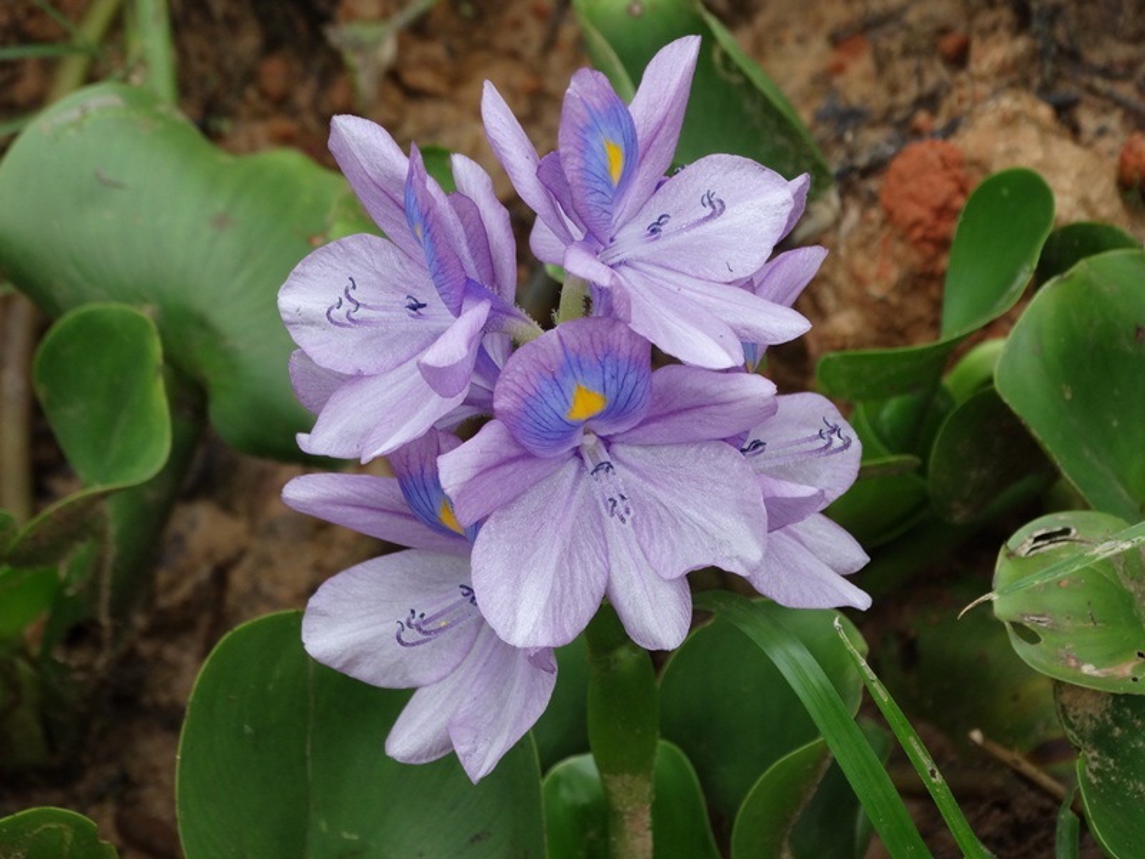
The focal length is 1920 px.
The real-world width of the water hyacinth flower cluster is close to 97 mm.
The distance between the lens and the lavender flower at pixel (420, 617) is 315 mm.
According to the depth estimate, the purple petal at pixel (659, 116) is 296 mm from the camera.
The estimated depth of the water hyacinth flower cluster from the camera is 280 mm.
